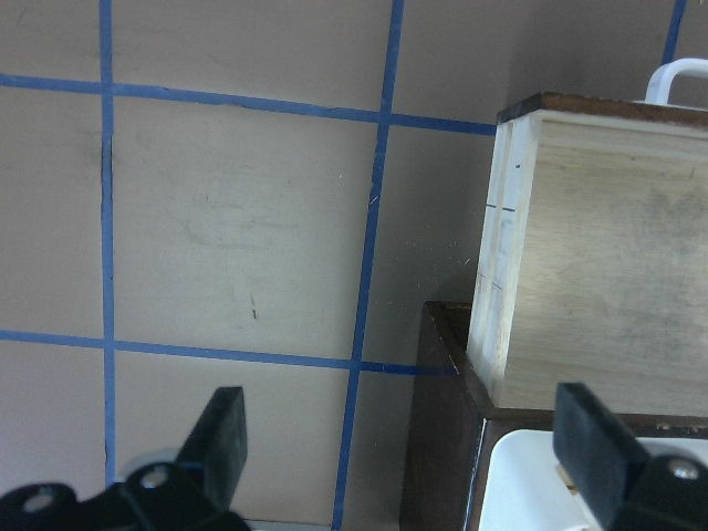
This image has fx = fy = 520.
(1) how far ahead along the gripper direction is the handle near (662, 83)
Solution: 7.2 in
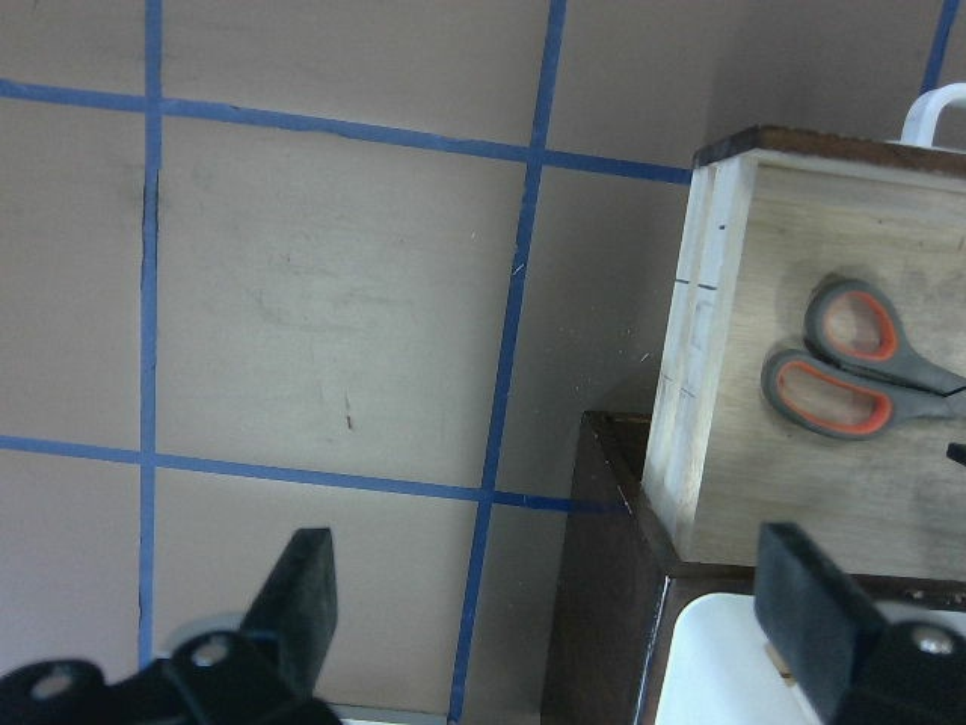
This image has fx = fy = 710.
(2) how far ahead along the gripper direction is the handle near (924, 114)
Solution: 6.9 in
